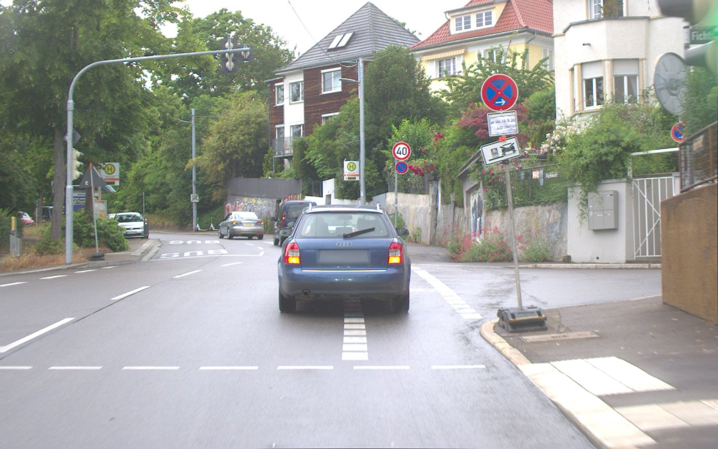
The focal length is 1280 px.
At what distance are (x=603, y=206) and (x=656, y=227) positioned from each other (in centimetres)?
134

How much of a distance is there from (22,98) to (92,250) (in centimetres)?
519

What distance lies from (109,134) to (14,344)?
111 feet

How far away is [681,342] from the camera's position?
40.5 feet

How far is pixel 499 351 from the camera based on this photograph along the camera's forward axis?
12.7m

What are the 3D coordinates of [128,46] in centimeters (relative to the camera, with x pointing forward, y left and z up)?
(3910, 698, 524)

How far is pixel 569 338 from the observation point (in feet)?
42.9

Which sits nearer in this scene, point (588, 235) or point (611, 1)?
point (588, 235)

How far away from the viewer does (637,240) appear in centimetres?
2969

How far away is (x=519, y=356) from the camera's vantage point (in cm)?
1214

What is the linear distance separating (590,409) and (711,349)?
323cm

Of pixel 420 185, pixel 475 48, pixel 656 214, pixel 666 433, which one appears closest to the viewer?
pixel 666 433

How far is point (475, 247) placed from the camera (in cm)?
3371

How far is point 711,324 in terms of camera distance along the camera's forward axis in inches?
534

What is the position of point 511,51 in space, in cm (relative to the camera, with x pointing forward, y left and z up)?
(6853, -829, 894)

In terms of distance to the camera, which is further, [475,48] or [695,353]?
[475,48]

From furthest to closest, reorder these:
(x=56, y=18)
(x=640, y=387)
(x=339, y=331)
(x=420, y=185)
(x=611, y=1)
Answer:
(x=420, y=185), (x=611, y=1), (x=56, y=18), (x=339, y=331), (x=640, y=387)

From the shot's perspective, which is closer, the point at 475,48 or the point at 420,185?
the point at 420,185

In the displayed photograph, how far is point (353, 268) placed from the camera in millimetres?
15658

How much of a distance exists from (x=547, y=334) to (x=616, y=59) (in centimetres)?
3587

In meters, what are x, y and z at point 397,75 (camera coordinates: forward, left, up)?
(60.14, -1.93, 6.76)

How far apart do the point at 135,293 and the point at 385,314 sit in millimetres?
5294

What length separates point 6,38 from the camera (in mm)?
37319
